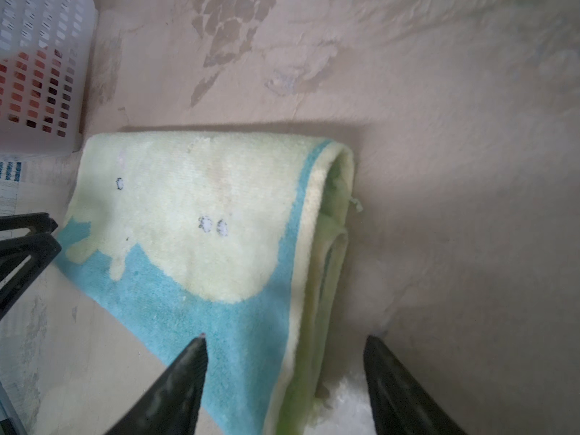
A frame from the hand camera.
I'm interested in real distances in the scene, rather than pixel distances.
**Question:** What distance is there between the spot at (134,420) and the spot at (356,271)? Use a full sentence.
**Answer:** The direct distance between the spot at (134,420) and the spot at (356,271) works out to 0.088 metres.

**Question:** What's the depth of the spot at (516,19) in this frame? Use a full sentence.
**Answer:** The spot at (516,19) appears at a camera distance of 0.088 metres.

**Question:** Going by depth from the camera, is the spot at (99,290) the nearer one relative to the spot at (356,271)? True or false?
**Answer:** False.

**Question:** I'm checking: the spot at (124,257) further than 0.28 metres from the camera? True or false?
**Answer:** False.

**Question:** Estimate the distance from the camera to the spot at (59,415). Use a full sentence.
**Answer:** From the viewpoint of this photo, the spot at (59,415) is 0.275 metres away.

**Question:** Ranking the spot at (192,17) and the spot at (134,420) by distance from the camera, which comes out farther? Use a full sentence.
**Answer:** Of the spot at (192,17) and the spot at (134,420), the one farther from the camera is the spot at (192,17).

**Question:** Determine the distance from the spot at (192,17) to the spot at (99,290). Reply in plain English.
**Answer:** Straight-line distance, the spot at (192,17) to the spot at (99,290): 0.219 metres.

